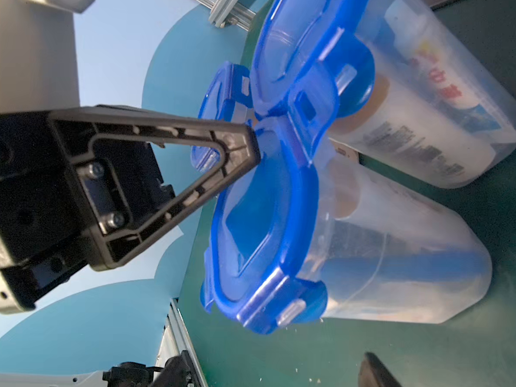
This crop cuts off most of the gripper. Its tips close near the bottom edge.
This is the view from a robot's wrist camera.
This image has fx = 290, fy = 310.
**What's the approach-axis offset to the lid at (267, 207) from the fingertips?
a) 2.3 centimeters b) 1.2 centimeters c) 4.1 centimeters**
c

